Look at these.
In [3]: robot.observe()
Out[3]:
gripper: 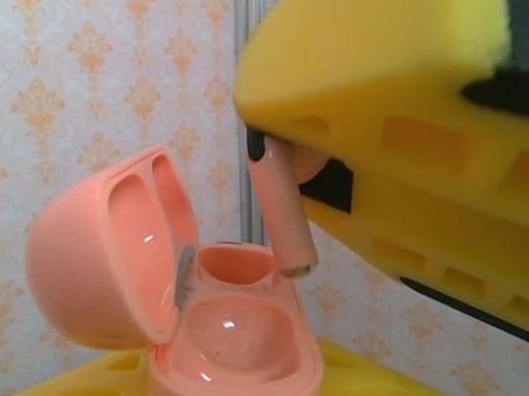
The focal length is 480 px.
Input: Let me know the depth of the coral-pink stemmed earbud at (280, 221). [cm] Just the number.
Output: 6.8
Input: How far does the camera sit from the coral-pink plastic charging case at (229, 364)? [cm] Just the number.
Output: 6.4
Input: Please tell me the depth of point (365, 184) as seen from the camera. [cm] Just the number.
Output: 8.3
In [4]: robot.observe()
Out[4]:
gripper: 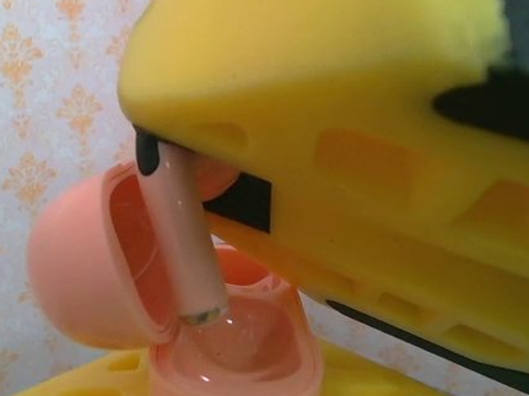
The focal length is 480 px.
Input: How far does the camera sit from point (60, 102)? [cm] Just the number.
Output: 48.6
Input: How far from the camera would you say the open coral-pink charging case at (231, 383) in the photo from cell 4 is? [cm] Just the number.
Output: 5.6
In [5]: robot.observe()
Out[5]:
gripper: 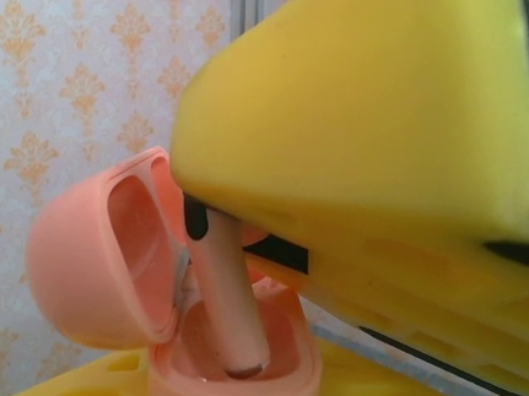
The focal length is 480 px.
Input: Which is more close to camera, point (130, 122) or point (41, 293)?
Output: point (41, 293)
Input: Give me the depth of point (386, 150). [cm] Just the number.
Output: 3.8
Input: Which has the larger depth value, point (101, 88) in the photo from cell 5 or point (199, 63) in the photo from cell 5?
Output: point (199, 63) in the photo from cell 5
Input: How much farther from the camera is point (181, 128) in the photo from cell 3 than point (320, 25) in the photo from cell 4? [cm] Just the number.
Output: 61.1
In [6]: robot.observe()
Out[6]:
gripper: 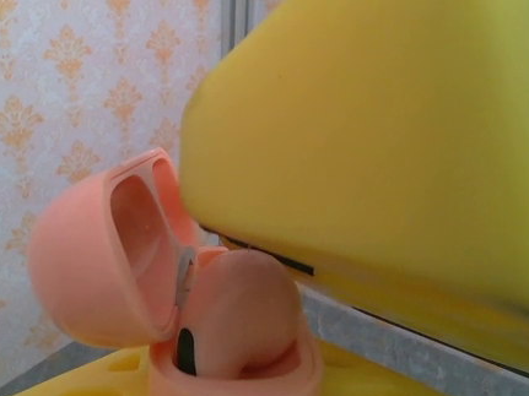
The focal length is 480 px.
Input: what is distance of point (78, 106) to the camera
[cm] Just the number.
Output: 51.1
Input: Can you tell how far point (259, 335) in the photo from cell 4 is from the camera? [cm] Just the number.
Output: 6.9
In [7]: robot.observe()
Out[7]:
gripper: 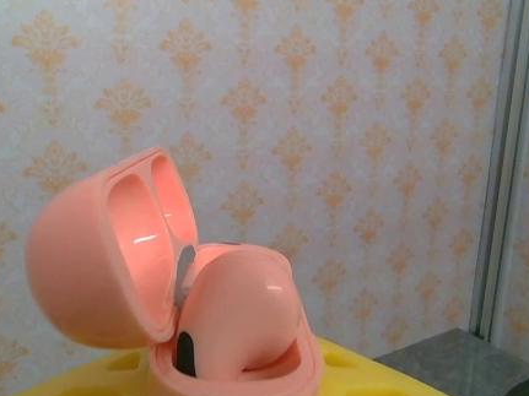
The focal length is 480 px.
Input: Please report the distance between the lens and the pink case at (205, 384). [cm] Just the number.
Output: 5.5
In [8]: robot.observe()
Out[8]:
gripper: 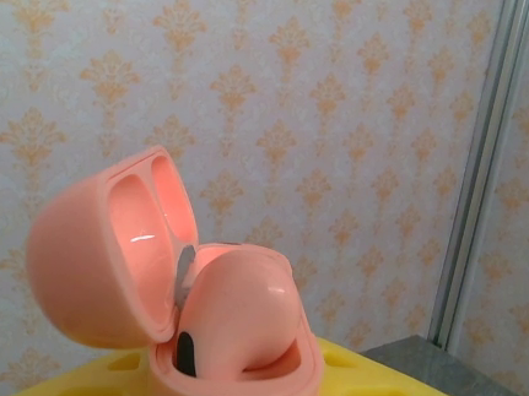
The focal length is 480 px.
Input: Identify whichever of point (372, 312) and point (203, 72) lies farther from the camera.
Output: point (372, 312)
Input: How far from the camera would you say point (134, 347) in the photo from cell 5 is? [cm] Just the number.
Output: 6.1
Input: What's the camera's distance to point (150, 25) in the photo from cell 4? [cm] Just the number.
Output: 5.2
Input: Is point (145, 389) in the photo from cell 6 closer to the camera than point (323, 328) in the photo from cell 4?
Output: yep
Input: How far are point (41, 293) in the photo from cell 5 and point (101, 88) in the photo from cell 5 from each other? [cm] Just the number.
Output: 50.5
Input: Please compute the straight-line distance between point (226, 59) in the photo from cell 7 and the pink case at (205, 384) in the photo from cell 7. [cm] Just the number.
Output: 51.1
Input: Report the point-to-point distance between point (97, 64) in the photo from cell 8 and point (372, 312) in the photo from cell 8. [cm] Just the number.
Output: 58.3
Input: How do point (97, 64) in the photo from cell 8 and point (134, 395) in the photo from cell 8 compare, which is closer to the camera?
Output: point (134, 395) in the photo from cell 8
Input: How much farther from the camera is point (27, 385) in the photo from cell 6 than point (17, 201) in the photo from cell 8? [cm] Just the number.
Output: 7.6
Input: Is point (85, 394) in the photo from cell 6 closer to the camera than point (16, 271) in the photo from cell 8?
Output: yep
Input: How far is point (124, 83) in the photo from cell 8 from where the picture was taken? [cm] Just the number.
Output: 46.9
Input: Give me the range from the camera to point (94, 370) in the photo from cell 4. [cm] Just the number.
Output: 7.2
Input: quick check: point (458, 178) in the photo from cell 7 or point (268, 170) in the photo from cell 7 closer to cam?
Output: point (268, 170) in the photo from cell 7
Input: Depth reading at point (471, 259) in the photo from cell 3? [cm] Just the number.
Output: 7.7
